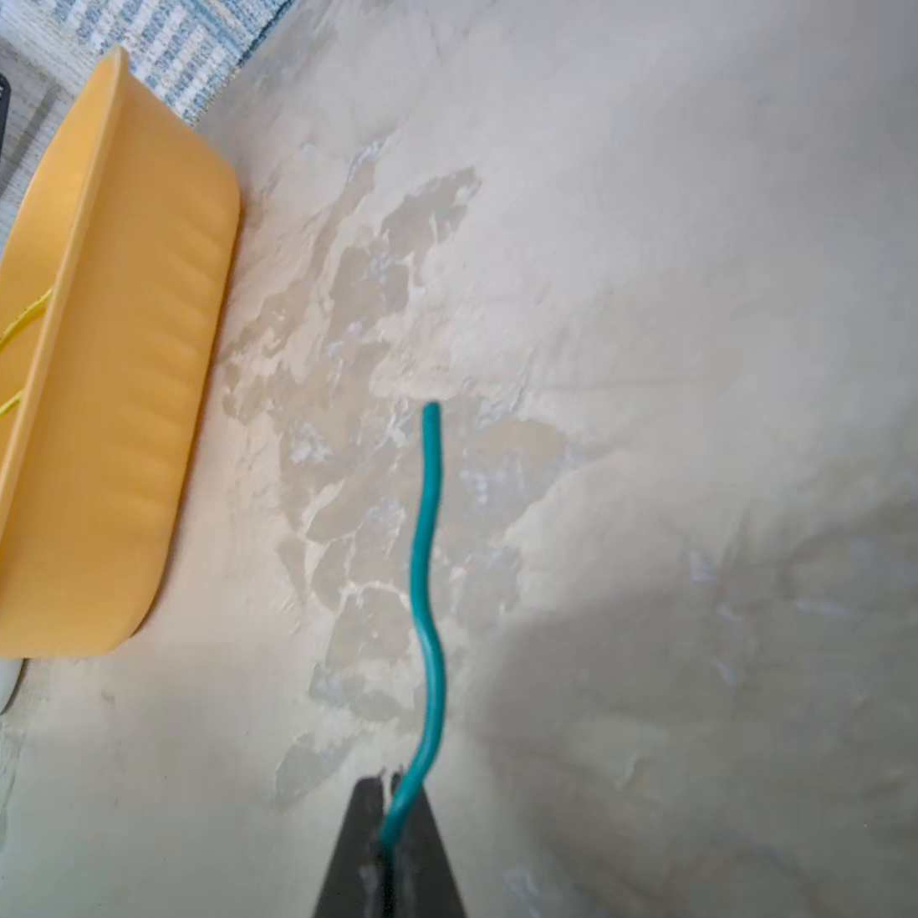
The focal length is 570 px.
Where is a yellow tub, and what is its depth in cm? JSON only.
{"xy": [53, 503], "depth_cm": 18.7}
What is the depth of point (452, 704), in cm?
12.2
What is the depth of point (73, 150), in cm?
29.2
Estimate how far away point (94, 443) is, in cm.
19.9
